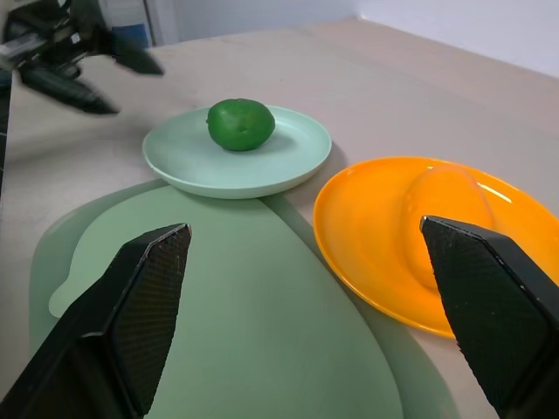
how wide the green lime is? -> About 6.9 cm
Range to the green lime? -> About 34.5 cm
